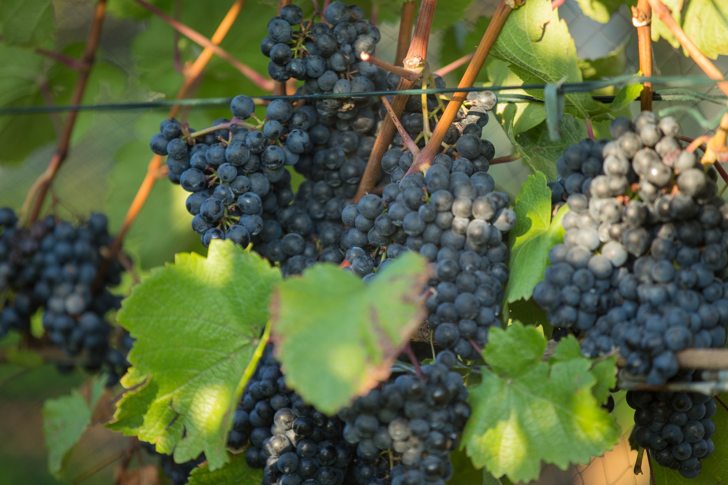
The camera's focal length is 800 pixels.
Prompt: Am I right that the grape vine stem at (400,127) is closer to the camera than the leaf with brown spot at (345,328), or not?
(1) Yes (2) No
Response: (2)

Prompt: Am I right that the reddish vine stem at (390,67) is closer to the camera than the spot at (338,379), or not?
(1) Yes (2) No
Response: (2)

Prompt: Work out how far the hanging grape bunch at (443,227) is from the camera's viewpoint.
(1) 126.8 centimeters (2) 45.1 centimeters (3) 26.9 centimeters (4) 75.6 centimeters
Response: (2)

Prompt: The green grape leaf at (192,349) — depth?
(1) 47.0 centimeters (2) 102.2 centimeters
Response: (1)

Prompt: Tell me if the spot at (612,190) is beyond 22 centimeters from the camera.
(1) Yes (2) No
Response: (1)

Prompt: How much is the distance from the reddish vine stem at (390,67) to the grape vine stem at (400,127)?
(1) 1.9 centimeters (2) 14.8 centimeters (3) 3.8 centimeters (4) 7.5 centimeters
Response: (3)

